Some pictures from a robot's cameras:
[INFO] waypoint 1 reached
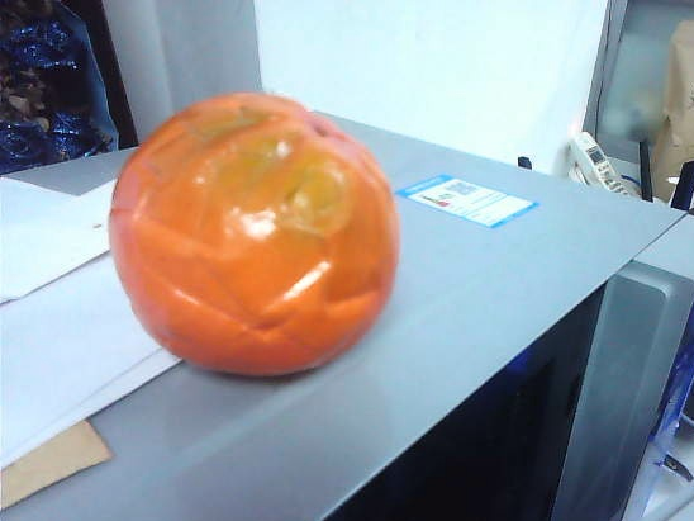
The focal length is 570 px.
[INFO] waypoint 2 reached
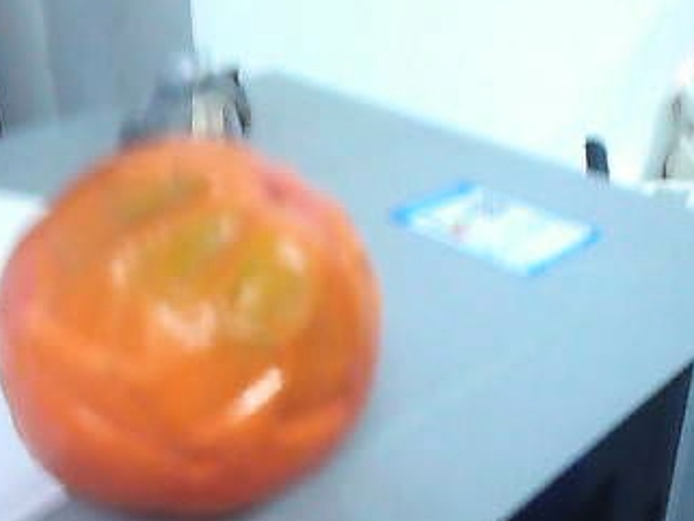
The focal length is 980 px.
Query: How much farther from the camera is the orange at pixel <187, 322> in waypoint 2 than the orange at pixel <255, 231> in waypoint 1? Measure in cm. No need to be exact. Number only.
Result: 4
